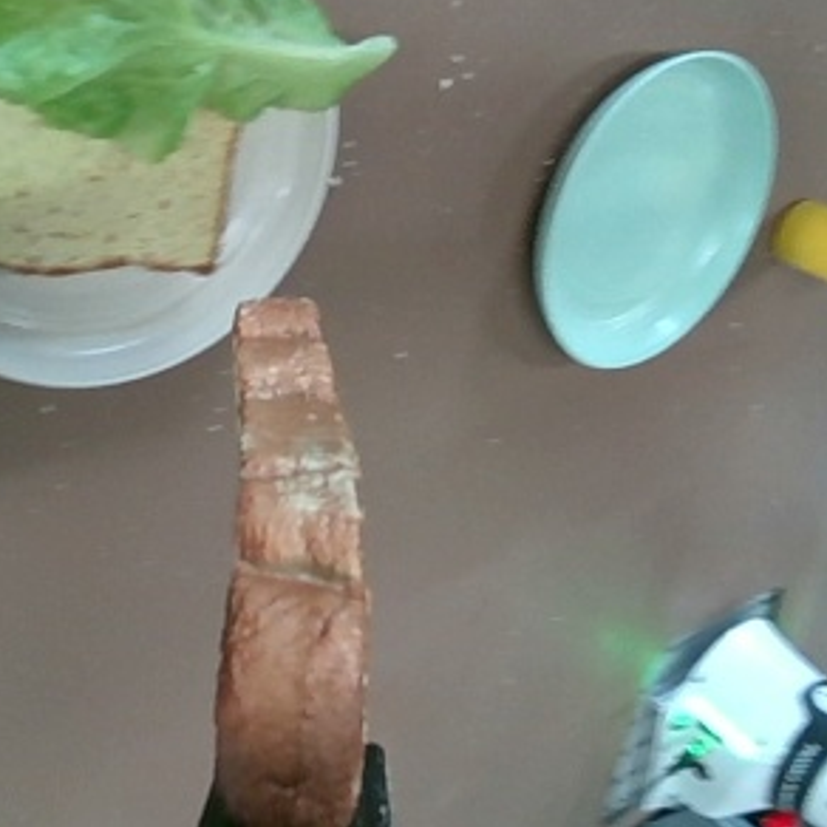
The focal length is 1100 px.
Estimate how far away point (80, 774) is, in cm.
60.3
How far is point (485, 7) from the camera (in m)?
0.536
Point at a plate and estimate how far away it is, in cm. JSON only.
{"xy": [66, 338], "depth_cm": 46.5}
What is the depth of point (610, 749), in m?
1.026
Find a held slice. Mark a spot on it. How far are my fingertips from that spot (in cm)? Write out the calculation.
Where the fingertips would meet: pixel (303, 806), depth ≈ 16.4 cm
Held slice: pixel (298, 607), depth ≈ 12.6 cm
Ahead = object depth - fingertip depth = 12.6 - 16.4 = -3.8 cm
Right of the fingertips ≈ 0.2 cm
Down from the fingertips ≈ -3.8 cm
Straight-line distance = √(ahead² + right² + down²) = √((-3.8)² + 0.2² + (-3.8)²) = 5.4 cm
